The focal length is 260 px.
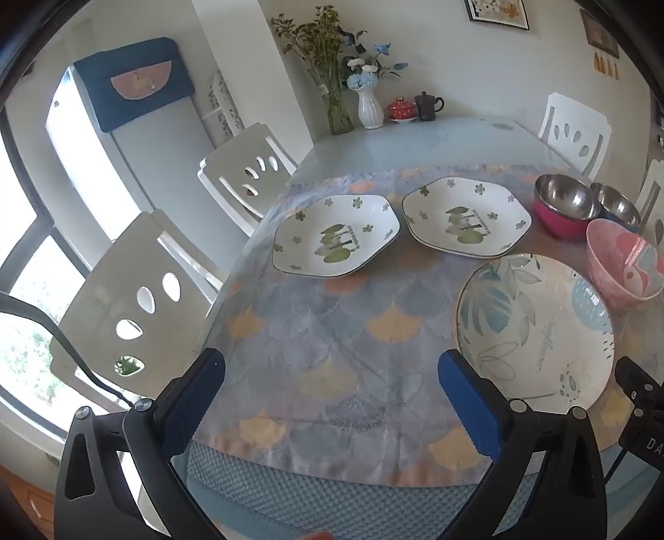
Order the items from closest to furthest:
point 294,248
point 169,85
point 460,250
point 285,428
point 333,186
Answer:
point 285,428 → point 460,250 → point 294,248 → point 333,186 → point 169,85

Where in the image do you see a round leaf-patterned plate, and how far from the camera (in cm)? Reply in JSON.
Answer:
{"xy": [535, 328], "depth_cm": 20.5}

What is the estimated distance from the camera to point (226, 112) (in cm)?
74.6

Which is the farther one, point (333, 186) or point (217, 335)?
point (333, 186)

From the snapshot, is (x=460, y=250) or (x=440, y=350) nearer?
(x=440, y=350)

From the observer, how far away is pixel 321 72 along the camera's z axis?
2.307ft

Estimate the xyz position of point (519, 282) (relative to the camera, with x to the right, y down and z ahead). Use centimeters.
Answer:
(23.0, 0.6, 24.6)

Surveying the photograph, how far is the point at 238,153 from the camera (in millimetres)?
605

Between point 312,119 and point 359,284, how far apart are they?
30.49 inches

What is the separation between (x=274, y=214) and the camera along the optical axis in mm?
534

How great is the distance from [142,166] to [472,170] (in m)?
1.078

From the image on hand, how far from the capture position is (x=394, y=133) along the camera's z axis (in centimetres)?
73.3

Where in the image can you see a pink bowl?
(627, 262)

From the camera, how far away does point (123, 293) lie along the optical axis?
328 millimetres

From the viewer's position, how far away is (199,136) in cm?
97.1

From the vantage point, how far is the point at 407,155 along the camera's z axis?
57.6cm

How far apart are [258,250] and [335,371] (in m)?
0.275

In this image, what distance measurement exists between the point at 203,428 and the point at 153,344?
0.715 ft

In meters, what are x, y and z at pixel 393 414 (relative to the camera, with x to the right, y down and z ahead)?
(0.058, 0.125, 0.203)
